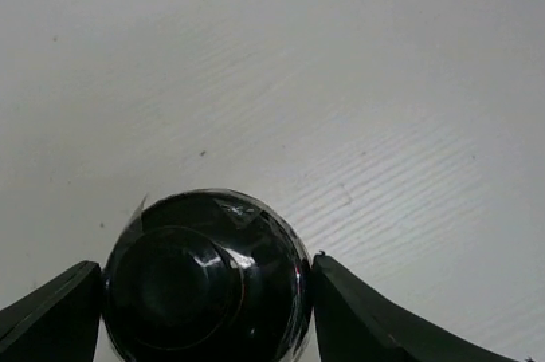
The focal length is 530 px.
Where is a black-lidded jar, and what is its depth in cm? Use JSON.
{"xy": [208, 306], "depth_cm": 11.9}
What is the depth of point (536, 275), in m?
0.229
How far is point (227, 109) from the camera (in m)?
0.267
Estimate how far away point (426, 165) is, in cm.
24.7
